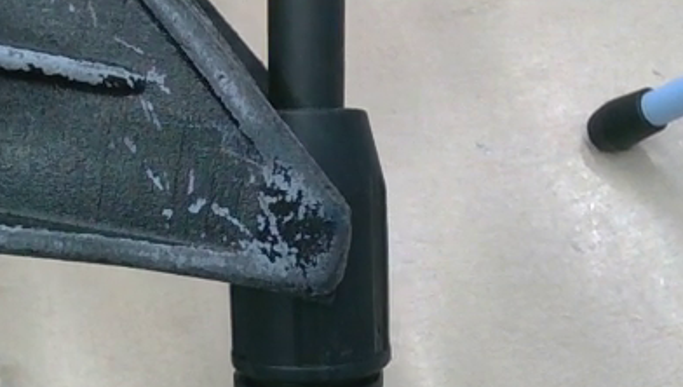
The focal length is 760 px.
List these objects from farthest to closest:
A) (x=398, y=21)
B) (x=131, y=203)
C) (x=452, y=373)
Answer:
(x=398, y=21), (x=452, y=373), (x=131, y=203)

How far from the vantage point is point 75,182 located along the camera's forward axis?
3.78 inches

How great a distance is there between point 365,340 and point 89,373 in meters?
0.219

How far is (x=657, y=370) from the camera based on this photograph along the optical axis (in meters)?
0.261

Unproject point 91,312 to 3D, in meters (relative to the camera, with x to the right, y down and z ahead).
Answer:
(-0.103, 0.049, 0.306)

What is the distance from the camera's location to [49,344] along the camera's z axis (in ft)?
0.991

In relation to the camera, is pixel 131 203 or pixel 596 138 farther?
pixel 596 138

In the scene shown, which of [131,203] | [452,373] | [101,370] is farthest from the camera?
[101,370]

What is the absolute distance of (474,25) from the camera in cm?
34.2

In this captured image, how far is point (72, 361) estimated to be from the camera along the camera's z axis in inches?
11.69

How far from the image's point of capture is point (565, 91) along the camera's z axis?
1.047 ft

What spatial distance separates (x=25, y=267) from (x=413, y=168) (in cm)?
17.1

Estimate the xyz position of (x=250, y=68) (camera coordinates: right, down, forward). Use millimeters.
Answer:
(-13, -17, 106)

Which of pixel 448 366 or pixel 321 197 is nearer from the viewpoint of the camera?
pixel 321 197

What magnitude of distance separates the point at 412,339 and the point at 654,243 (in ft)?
0.318

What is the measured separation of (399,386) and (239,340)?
174mm

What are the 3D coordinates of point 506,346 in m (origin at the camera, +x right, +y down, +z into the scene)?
(0.060, 0.056, 0.273)

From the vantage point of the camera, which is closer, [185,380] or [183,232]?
[183,232]

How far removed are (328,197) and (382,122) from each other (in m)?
0.228

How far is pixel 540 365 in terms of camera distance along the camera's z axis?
268 millimetres

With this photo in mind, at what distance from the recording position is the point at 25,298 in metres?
0.314

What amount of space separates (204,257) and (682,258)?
9.08 inches

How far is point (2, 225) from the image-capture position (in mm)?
91
